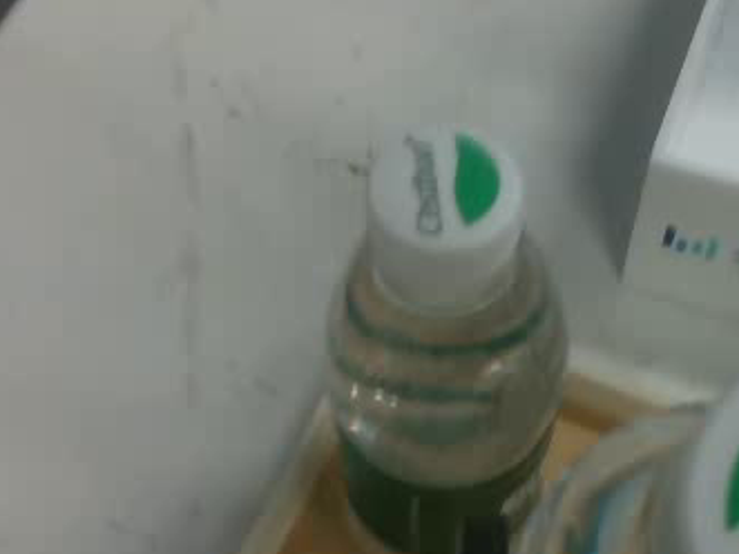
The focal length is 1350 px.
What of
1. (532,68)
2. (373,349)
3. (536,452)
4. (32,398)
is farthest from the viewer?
(532,68)

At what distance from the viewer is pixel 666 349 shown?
45.7 centimetres

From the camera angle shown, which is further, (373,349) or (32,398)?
(32,398)

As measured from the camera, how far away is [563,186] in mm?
490

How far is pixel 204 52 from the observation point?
0.53 m

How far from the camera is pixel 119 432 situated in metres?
0.46

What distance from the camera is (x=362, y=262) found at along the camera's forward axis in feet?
0.97

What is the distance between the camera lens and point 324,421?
445 millimetres

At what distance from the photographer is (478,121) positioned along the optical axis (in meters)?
0.51

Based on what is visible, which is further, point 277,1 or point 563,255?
point 277,1

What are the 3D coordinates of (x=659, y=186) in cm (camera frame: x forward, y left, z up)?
(41.0, -8.9, 2.8)

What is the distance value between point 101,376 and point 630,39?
0.771 ft

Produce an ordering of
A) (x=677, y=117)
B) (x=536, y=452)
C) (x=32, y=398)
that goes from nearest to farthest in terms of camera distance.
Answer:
1. (x=536, y=452)
2. (x=677, y=117)
3. (x=32, y=398)

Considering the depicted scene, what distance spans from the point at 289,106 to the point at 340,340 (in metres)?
0.22

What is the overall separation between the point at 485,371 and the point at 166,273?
0.21 m

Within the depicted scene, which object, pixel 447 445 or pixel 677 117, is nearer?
pixel 447 445

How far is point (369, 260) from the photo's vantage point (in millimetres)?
289

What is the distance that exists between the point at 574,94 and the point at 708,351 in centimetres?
11.5

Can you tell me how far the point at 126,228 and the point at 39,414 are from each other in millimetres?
75

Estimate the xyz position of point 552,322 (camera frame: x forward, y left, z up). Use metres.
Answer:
(0.316, -0.043, -0.011)

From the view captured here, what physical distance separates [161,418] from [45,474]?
0.04 m

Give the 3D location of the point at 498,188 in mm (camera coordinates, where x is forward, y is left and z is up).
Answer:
(270, -26, 18)

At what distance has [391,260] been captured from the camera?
0.27 metres
